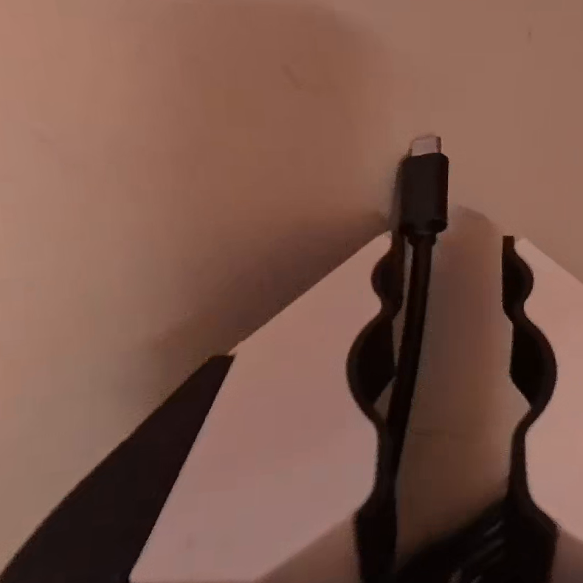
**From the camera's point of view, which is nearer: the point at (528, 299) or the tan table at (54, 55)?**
The point at (528, 299)

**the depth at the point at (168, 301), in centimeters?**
14.8 cm

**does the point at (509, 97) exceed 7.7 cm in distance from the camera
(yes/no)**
Yes

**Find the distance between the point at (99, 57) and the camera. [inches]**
5.3 in

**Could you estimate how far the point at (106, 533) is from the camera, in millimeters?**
77 mm

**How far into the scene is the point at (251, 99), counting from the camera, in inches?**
5.7 in

